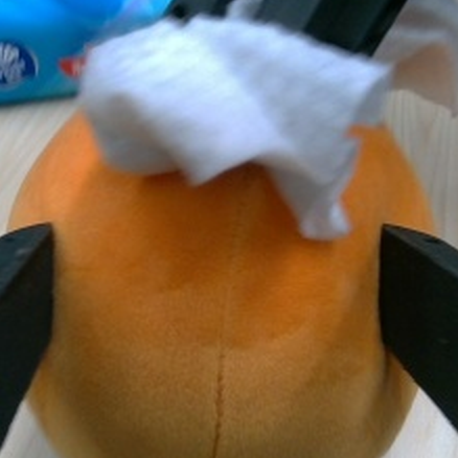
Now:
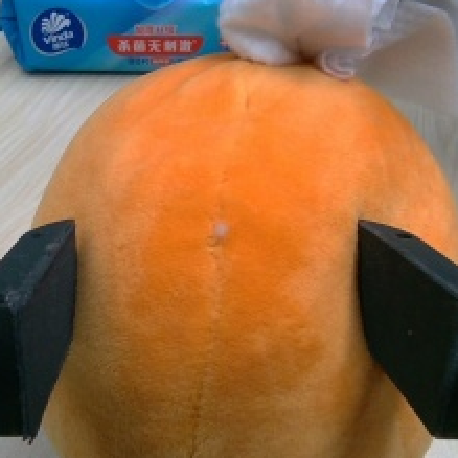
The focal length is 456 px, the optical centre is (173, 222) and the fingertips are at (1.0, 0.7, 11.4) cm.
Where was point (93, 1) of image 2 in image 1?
[37, 28]
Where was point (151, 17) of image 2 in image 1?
[99, 35]
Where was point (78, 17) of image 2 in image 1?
[25, 46]
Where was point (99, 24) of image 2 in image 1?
[48, 48]
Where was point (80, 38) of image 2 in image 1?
[32, 66]
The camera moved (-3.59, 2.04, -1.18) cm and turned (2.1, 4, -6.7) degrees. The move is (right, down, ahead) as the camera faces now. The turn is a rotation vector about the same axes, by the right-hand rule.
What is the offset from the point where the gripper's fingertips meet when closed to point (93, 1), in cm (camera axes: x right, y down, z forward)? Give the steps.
In image 1: (37, 28)
Lens distortion: small
Without the rotation = (37, 28) rotated by (-2.1, -4, 6.7) degrees = (27, 27)
Parallax in x = 27 - 93 = -66 px
Pixels from centre = 27 - 173 = -146 px
Depth = (focal length * move right - pixels from centre * move ahead) / parallax = (456 * (-3.59) - (-146) * (-1.18)) / (-66) = (-1637.04 - 172.28) / (-66) = -1809.32 / (-66) = 27.4 cm
Right of the camera ≈ -4.9 cm
Down from the camera ≈ -13.4 cm
Offset = (right, down, depth) - fingertips = (-4.9, -13.4, 27.4) - (1.0, 0.7, 11.4) = (-5.9, -14.1, 16.0) cm
If I closed now, would that point be between the fingertips? no
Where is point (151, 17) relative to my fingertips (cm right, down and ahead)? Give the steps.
In image 1: (99, 35)
Lens distortion: small
Without the rotation = (99, 35) rotated by (-2.1, -4, 6.7) degrees = (89, 43)
Parallax in x = 89 - 151 = -62 px
Pixels from centre = 89 - 173 = -84 px
Depth = (focal length * move right - pixels from centre * move ahead) / parallax = (456 * (-3.59) - (-84) * (-1.18)) / (-62) = (-1637.04 - 99.12) / (-62) = -1736.16 / (-62) = 28.0 cm
Right of the camera = (x - centre x) * depth / focal length = (151 - 173) * 28.0 / 456 = -1.4 cm
Down from the camera = (y - centre y) * depth / focal length = (17 - 222) * 28.0 / 456 = -12.6 cm
Offset = (right, down, depth) - fingertips = (-1.4, -12.6, 28.0) - (1.0, 0.7, 11.4) = (-2.4, -13.3, 16.6) cm
If I closed now, would that point be between the fingertips? no
